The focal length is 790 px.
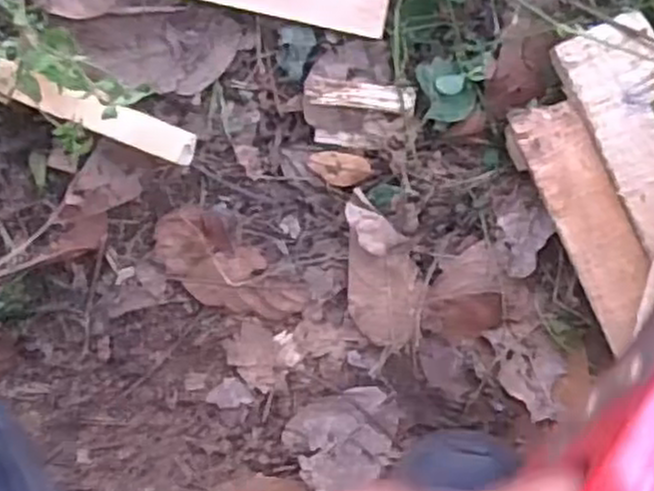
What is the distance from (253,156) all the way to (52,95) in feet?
0.38

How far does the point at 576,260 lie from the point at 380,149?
0.429ft

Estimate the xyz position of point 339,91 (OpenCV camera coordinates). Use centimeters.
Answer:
(0.7, -8.9, 45.0)

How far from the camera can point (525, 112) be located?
0.44 m

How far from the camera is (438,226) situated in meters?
0.47

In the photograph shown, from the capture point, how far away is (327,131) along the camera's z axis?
46.5cm

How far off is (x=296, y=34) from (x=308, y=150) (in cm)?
6.8

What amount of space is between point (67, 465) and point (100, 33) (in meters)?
0.28

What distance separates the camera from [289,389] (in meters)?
0.50

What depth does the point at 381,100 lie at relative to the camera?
1.480 feet

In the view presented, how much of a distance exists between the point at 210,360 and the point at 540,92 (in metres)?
0.26

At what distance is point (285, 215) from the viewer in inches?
18.88

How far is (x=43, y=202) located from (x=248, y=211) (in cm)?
12.1

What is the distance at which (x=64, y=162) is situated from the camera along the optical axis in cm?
47.2

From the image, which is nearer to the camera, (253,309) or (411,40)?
(411,40)

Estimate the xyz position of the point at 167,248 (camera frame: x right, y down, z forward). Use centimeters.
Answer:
(-9.6, 0.2, 48.7)

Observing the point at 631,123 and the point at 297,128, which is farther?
the point at 297,128

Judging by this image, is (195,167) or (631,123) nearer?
(631,123)

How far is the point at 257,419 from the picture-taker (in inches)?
20.17

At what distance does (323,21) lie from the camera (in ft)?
1.47

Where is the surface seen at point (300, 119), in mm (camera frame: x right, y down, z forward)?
(-15, -75, 469)
